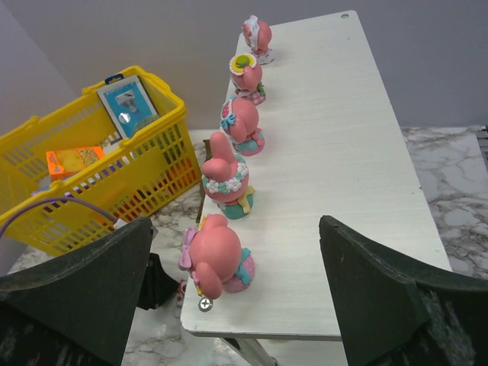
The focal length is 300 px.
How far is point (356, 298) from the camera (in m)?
0.099
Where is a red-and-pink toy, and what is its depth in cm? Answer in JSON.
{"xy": [256, 32], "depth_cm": 40.6}
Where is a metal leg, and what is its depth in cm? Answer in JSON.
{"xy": [249, 350], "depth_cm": 33.9}
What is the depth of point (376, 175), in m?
0.272
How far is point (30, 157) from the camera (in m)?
0.771
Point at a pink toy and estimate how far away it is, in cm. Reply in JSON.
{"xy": [219, 264], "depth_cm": 19.8}
